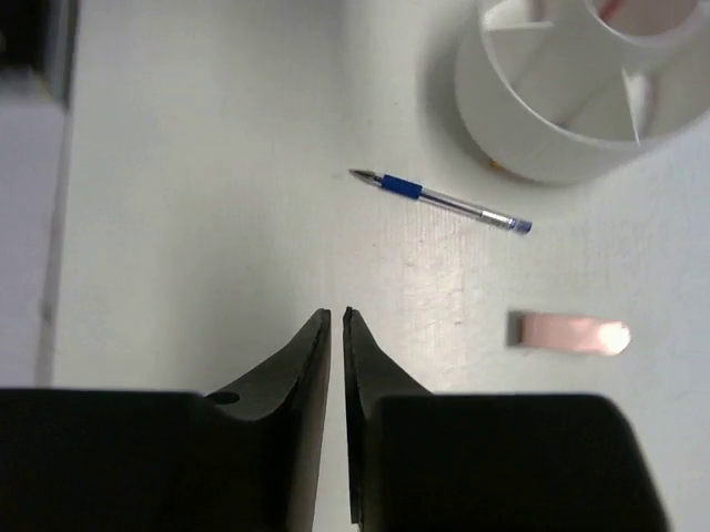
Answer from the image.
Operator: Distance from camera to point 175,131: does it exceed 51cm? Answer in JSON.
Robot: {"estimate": false}
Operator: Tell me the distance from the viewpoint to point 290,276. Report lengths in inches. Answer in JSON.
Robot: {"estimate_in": 12.3}
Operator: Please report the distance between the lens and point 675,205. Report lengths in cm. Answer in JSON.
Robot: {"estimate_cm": 32.5}
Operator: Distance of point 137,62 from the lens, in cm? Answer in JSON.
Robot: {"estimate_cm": 32.8}
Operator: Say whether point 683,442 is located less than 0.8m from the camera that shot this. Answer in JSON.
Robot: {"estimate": true}
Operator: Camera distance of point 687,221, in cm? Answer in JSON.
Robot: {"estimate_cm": 32.4}
